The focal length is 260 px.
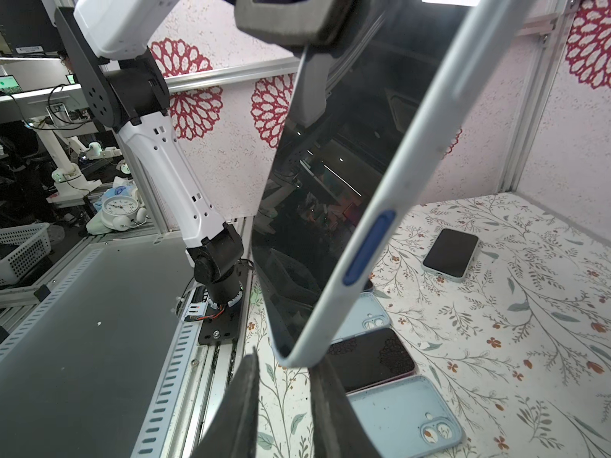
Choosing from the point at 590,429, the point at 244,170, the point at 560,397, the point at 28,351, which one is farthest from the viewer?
the point at 244,170

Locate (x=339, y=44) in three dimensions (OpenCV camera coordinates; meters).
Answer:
(0.010, -0.054, 0.080)

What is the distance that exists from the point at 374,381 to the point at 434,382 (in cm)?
7.9

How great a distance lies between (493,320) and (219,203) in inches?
26.59

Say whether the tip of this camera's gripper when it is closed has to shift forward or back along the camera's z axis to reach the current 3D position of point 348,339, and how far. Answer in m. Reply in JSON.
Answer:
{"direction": "forward", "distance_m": 0.319}

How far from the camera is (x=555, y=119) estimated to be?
652 millimetres

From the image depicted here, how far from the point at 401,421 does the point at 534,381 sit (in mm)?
183

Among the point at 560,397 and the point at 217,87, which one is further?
the point at 217,87

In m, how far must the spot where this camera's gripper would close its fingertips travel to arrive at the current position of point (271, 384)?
0.326

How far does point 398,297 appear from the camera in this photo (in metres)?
0.484

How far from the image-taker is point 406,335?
42.4 centimetres

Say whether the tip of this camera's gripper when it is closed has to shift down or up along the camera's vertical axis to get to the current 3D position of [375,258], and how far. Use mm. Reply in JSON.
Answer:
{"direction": "up", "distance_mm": 42}

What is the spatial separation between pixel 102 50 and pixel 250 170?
0.449m

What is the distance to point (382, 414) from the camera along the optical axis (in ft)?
1.097

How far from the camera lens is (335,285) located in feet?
0.211

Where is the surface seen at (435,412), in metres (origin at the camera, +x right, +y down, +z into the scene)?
(0.159, 0.210, 0.333)

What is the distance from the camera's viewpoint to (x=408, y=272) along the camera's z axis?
0.534 m

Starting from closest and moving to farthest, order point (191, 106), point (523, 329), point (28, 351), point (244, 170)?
1. point (523, 329)
2. point (28, 351)
3. point (191, 106)
4. point (244, 170)

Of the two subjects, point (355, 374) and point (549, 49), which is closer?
point (355, 374)

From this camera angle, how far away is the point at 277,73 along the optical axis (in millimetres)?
574

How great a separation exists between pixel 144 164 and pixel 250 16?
322mm

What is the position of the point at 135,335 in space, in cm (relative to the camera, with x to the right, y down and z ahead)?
(-31.9, 18.6, 46.0)

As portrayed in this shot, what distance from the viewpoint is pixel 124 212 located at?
2.539 feet

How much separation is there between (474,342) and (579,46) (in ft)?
2.113

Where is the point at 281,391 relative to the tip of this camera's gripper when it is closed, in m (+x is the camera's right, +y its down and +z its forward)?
(-0.027, 0.166, 0.270)

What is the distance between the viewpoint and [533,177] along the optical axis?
2.369ft
